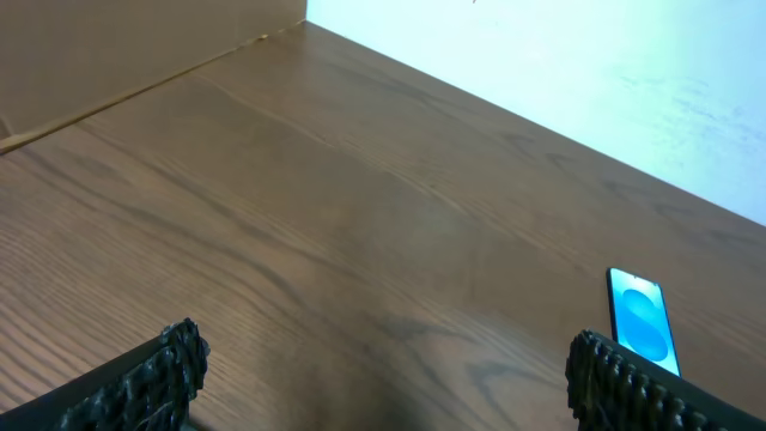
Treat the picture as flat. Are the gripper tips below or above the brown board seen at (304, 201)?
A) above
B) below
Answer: B
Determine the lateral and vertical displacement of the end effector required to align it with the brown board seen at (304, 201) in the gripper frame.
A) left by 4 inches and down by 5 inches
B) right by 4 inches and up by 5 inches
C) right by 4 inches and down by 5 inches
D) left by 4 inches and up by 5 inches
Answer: A
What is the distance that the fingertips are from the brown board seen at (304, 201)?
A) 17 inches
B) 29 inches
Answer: A
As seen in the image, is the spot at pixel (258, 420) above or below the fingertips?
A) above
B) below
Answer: B
